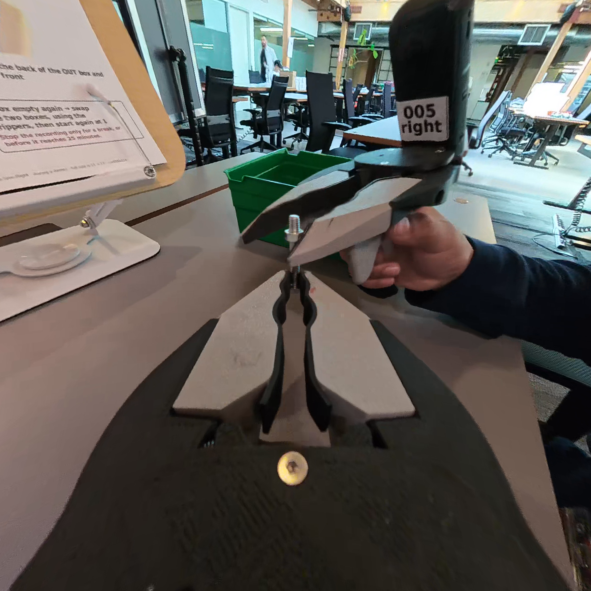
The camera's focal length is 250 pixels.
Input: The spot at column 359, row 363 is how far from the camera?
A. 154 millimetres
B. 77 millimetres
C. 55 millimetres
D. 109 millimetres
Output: B.
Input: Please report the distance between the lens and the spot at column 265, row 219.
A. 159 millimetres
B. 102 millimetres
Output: A.
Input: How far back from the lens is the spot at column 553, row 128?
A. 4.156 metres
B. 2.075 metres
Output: A.
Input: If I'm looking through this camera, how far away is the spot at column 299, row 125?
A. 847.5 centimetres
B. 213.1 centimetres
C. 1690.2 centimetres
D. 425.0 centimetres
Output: D.
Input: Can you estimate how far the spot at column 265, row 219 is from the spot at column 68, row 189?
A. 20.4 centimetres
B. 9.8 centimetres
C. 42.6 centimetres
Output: A.
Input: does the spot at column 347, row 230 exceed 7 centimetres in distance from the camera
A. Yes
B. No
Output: A.
